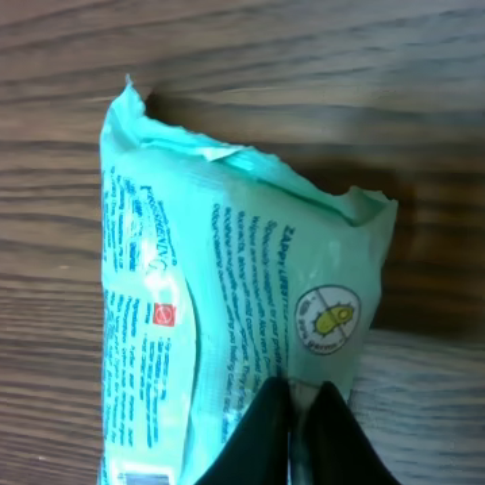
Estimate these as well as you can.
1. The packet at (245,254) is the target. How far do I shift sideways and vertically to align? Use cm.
1.1 centimeters left, then 3.4 centimeters up.
